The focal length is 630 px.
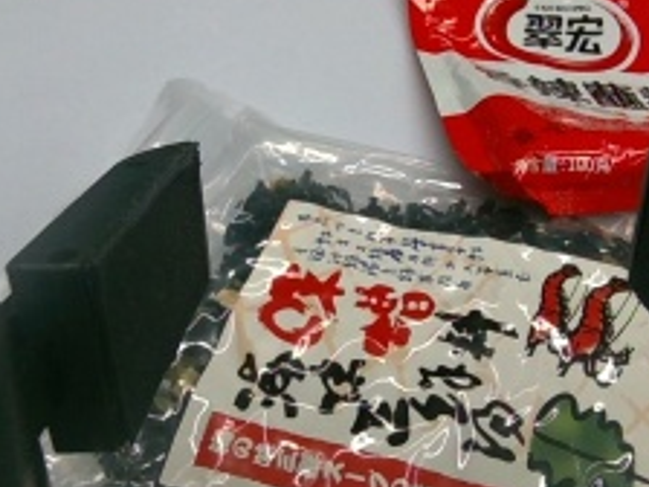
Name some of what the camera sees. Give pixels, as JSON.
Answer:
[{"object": "clear seaweed packet", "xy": [407, 398]}]

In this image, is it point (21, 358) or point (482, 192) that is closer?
point (21, 358)

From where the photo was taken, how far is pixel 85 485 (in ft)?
0.52

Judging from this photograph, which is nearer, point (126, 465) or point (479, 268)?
point (126, 465)

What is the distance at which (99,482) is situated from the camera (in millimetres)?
158

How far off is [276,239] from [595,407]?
0.11m

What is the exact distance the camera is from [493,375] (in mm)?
168

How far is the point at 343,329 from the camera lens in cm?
18.0

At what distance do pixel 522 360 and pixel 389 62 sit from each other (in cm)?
17.6

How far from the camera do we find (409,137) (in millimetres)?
262

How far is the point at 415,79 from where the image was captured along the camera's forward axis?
29.0 centimetres

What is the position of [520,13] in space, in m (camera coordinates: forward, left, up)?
(0.319, -0.104, 0.122)

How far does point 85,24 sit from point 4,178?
106mm

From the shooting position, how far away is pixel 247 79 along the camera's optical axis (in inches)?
11.22

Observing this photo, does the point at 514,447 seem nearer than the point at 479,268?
Yes

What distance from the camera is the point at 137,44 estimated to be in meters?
0.30

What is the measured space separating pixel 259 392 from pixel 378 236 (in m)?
0.07

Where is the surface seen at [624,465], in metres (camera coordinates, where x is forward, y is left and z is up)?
(0.150, -0.073, -0.054)
